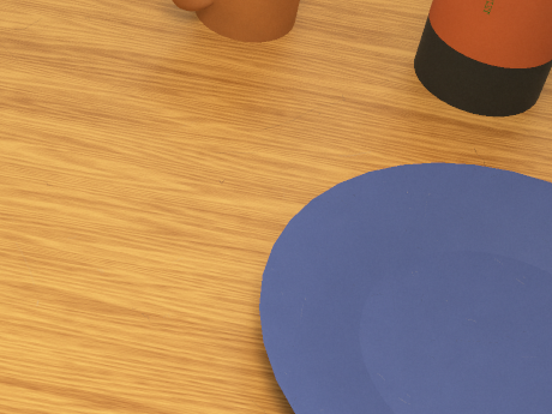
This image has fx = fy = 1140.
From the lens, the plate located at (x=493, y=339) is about 24.0 inches away.
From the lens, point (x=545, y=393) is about 23.1 inches away.
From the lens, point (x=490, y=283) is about 25.1 inches away.
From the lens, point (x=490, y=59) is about 28.6 inches away.
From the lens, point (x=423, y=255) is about 25.4 inches away.
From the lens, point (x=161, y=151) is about 26.6 inches away.
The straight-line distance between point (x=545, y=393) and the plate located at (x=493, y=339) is 1.5 inches.
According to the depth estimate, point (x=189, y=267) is 24.1 inches from the camera.
